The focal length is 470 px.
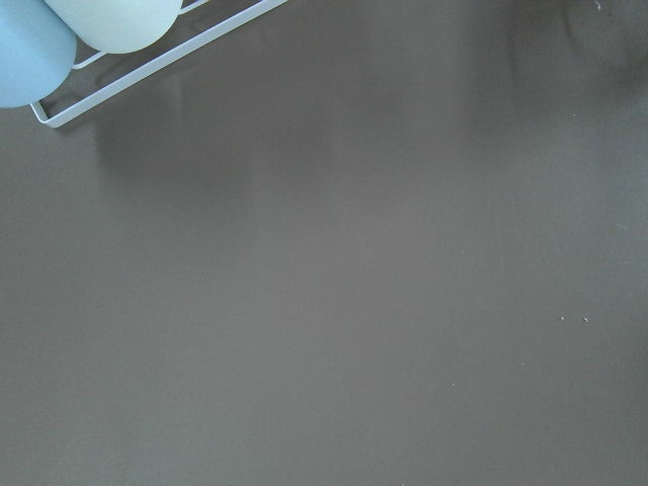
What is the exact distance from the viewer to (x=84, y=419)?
35.6cm

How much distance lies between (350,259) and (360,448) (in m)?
0.141

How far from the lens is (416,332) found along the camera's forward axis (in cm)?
35.4

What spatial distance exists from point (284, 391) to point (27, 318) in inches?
8.00

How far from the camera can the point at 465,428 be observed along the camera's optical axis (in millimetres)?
352

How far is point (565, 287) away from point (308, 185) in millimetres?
208

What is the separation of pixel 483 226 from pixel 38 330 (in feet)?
1.137

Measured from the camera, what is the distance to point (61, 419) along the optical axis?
35.6cm

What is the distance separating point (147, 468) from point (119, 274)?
14.7 cm

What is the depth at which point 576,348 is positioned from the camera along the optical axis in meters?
0.352

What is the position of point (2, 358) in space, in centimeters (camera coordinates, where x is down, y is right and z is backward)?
(8.6, -24.6, -35.8)

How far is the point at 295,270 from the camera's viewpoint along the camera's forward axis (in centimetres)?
35.6

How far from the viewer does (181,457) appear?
1.163 feet

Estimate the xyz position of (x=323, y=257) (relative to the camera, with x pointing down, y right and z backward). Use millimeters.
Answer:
(9, -1, -356)

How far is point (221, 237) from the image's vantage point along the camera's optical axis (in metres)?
0.358

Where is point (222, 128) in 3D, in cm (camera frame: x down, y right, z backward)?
(-9.0, -7.8, -36.0)

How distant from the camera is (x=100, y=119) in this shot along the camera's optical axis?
36.1 centimetres

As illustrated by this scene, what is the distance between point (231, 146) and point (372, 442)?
0.248m
